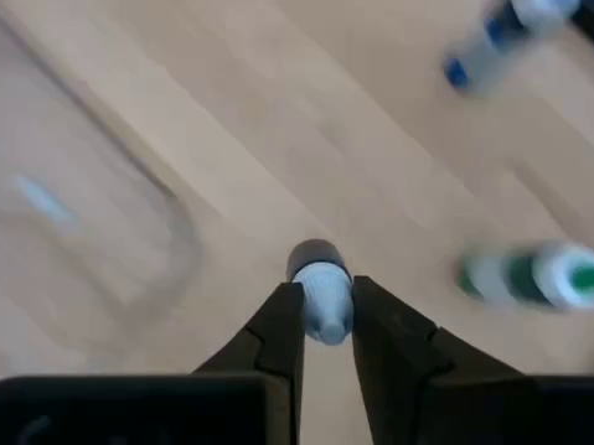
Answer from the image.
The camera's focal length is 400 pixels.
Can you tell how far the point at (279, 153) is from the camera? Answer in a sentence.
Answer: The point at (279, 153) sits about 304 mm away.
From the camera, how far is the point at (207, 129)? Answer in a sentence.
Answer: I'd estimate 305 mm.
Say the depth of the point at (309, 44). Tell me briefly.
Answer: Roughly 318 mm.
How far from the camera would you say the point at (63, 73) is? Answer in a sentence.
Answer: It's about 307 mm away.
What's the camera depth reading for the point at (398, 270)? Tell me briefly.
Answer: Roughly 294 mm.
